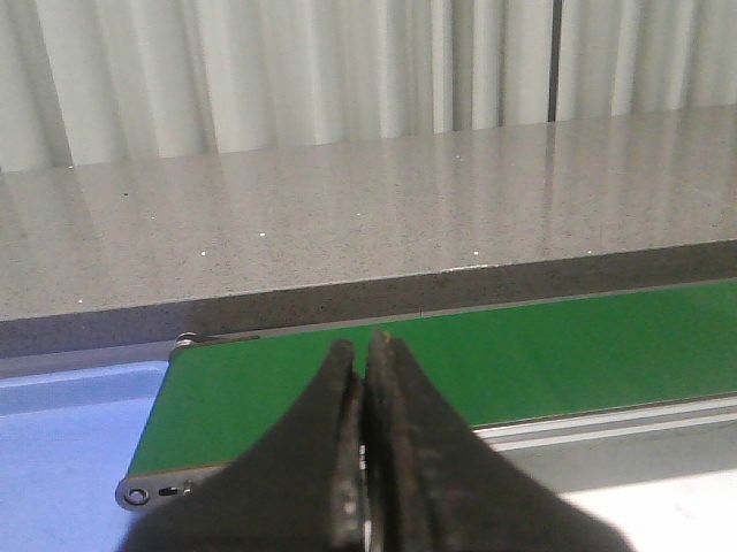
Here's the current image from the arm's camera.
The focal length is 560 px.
The distance between the lens and the spot at (x=296, y=124) is 115.1 cm.
The Euclidean distance from the spot at (x=458, y=215) to the spot at (x=464, y=117) measures 56.3 cm.
In this image, the depth of the spot at (x=615, y=101) is roughly 118.6 cm.
By my estimate, the spot at (x=464, y=117) is 119.8 cm from the camera.
A string stretched from the spot at (x=296, y=124) to the spot at (x=380, y=350) would measure 109.2 cm.
